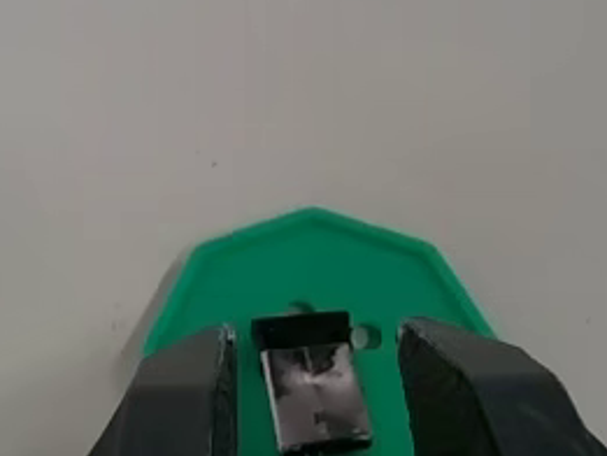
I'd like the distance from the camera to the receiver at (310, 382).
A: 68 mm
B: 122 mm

B

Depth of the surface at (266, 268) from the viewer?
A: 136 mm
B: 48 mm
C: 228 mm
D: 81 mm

A

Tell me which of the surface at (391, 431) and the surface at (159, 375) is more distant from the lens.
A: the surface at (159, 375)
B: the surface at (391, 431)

B

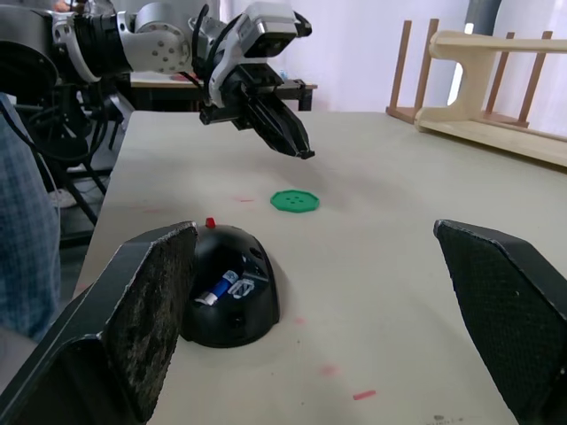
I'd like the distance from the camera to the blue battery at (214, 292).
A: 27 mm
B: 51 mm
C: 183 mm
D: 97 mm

C

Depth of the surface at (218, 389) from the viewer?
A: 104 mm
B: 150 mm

B

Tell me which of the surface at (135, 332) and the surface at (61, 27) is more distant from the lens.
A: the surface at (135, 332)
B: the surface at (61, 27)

B

